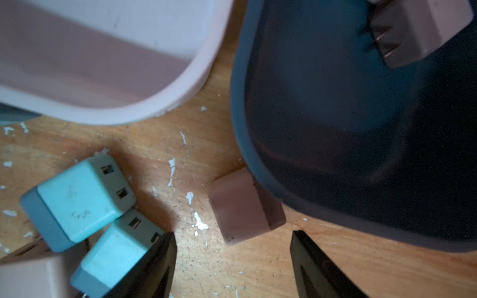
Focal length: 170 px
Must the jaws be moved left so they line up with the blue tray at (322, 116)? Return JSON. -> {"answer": false}
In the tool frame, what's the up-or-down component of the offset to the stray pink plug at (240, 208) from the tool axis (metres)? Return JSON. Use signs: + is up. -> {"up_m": 0.003}
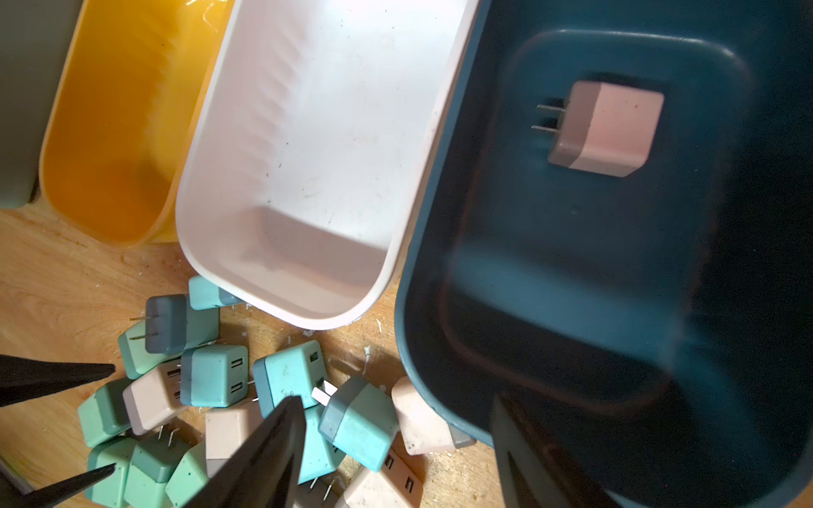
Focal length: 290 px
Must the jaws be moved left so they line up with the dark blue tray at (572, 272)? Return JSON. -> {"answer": false}
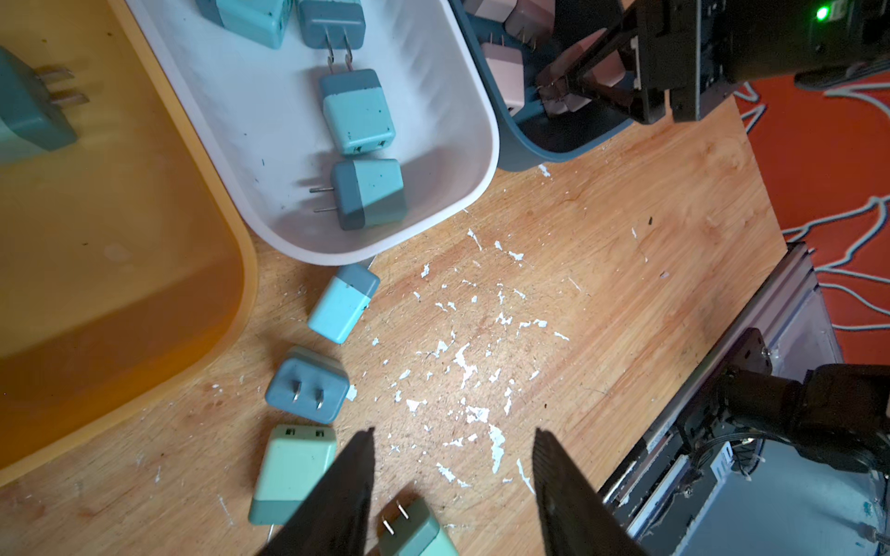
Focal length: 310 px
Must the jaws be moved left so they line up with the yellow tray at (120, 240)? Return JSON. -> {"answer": true}
